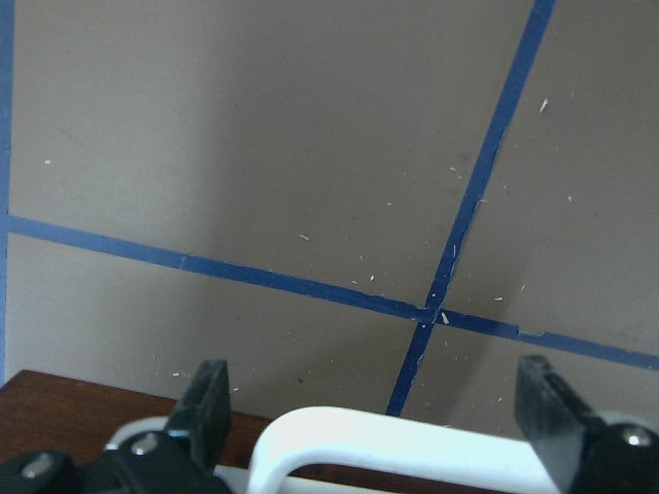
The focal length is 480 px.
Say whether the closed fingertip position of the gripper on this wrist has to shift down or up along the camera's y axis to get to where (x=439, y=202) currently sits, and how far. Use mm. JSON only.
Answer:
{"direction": "up", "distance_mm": 62}

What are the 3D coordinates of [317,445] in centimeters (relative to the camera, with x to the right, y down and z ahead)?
(-0.6, 5.8, 13.9)

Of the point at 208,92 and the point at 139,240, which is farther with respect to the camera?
the point at 139,240

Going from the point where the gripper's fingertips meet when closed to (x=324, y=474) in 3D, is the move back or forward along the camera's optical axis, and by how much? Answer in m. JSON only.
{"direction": "forward", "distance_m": 0.056}

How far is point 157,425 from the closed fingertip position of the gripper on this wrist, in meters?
0.10

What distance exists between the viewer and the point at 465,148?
0.807ft

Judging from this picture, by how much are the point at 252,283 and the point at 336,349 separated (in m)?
0.06

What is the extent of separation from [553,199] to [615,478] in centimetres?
20.2

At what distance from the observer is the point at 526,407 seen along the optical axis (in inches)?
5.27

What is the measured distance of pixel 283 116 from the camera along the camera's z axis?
0.784 feet

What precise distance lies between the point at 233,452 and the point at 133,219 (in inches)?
5.13

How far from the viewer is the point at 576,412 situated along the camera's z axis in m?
0.11

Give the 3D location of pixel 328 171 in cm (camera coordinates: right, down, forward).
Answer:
(-0.5, -3.8, 24.8)

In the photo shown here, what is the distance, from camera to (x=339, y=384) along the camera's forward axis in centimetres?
29.2

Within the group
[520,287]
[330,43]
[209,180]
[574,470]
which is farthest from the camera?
[520,287]

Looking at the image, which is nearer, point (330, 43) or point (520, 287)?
point (330, 43)

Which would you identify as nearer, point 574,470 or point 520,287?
point 574,470

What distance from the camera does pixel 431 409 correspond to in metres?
0.30

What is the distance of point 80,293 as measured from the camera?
268mm

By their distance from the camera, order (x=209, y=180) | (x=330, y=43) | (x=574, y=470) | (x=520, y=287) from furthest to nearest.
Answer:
1. (x=520, y=287)
2. (x=209, y=180)
3. (x=330, y=43)
4. (x=574, y=470)

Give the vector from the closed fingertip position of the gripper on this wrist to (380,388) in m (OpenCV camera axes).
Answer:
(0.015, 0.049, 0.135)

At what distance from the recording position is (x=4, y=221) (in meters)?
0.25

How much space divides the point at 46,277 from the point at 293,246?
5.42 inches

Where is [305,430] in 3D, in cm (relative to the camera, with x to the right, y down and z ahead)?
(-1.0, 5.4, 14.1)

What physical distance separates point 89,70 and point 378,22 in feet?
0.46

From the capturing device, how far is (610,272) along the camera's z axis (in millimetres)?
271
